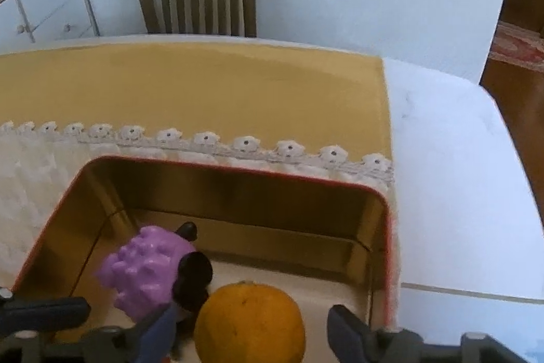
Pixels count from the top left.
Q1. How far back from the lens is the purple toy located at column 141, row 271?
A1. Its depth is about 18.7 centimeters.

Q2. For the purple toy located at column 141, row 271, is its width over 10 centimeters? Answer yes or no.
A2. no

